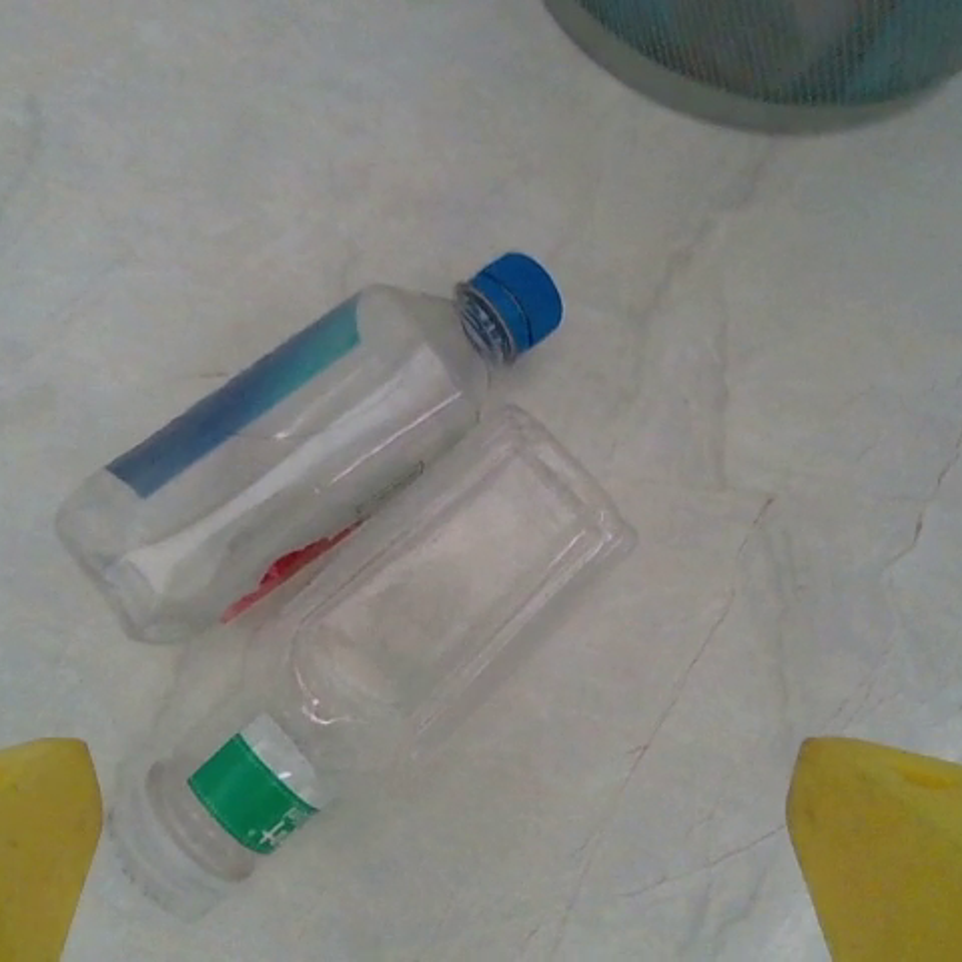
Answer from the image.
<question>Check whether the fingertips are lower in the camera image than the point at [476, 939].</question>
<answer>no</answer>
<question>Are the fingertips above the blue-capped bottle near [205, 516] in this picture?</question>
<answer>no</answer>
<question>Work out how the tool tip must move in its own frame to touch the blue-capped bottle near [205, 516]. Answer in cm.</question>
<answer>6.4 left / 3.0 down / 12.2 forward</answer>
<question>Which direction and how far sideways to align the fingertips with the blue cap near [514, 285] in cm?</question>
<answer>2.4 right</answer>
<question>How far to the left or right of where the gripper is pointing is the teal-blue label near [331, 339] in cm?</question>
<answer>3.2 left</answer>
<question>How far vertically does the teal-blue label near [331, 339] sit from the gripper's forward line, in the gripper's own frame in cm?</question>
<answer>0.9 up</answer>
